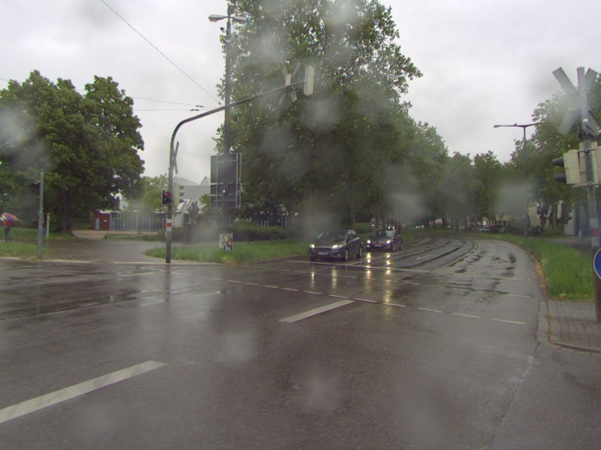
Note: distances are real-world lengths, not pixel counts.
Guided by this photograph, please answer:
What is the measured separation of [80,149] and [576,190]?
34.0 meters

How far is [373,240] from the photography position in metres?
32.4

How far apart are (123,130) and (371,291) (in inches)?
1402

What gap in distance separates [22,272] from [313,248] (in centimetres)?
1249

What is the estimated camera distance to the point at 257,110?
25.3 meters

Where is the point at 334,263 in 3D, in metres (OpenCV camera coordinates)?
(1.52, 1.69, 22.42)

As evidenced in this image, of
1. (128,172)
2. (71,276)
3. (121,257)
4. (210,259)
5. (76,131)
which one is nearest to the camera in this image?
(71,276)

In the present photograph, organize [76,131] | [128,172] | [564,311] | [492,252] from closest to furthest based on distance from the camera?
[564,311], [492,252], [76,131], [128,172]

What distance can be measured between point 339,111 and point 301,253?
9.78 metres

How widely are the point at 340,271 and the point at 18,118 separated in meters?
26.7

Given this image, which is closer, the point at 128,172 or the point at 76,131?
the point at 76,131

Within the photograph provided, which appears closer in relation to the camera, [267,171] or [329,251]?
[329,251]

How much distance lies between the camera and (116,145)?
3571 cm

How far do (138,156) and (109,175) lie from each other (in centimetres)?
393

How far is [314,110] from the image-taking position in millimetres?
26539

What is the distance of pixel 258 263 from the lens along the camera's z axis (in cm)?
2222

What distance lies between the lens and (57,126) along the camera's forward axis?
123ft

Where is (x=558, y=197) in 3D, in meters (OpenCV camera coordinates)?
(3.69, -0.39, 7.42)

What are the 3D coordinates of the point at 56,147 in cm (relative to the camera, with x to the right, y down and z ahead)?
(-1738, -527, 3274)

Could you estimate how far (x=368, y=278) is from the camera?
14.0 m

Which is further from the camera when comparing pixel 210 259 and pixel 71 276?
pixel 210 259

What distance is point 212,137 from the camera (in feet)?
112

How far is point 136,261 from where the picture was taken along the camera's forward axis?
1740 centimetres
